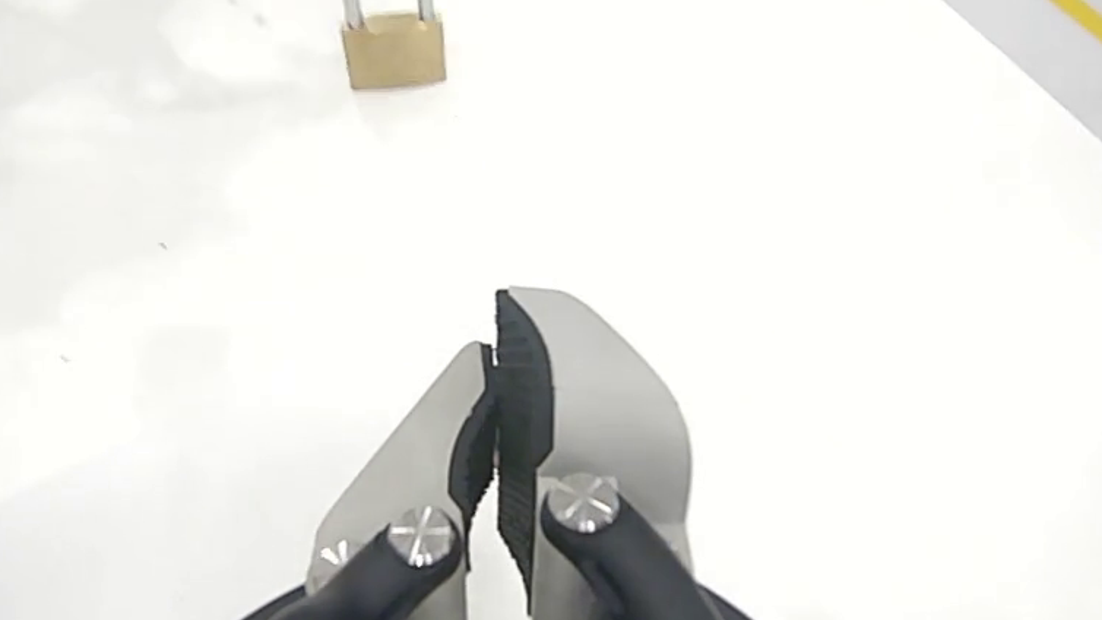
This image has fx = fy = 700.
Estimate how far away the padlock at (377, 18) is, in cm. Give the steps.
True size ~ 4.1 cm
Edge pixels: (344, 20), (437, 15)
Size in the image = sqrt((437 - 344)**2 + (20 - 15)**2) = 93 px
Depth = focal length * true size / size in the image = 700 * 4.1 / 93 = 30.9 cm
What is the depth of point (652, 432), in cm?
9.6
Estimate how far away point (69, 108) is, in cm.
32.4
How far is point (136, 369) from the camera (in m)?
0.251
